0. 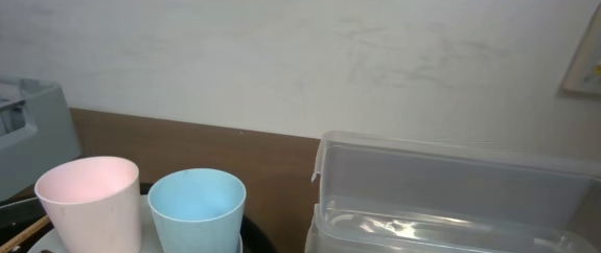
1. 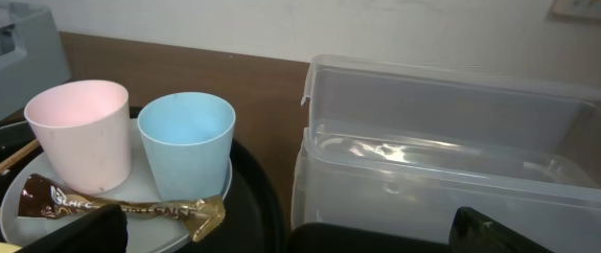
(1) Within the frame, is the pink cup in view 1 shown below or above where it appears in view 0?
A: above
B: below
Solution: A
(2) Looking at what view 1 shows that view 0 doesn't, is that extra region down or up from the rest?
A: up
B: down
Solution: B
